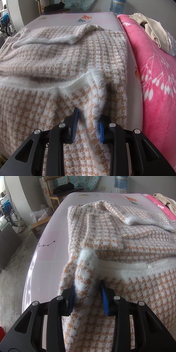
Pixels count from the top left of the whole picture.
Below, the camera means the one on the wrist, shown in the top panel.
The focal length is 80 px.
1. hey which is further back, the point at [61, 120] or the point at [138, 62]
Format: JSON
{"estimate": "point at [138, 62]"}
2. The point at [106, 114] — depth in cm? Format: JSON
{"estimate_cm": 11.0}
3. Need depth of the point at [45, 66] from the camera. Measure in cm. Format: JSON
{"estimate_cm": 12.1}
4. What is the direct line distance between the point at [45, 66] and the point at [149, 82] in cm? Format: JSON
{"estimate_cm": 21.7}
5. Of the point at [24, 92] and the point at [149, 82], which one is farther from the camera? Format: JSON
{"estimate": "point at [149, 82]"}
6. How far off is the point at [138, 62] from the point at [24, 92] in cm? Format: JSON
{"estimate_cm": 27.2}
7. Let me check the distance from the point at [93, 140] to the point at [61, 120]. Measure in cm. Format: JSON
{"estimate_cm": 5.6}
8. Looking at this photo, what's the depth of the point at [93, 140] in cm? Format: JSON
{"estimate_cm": 8.6}
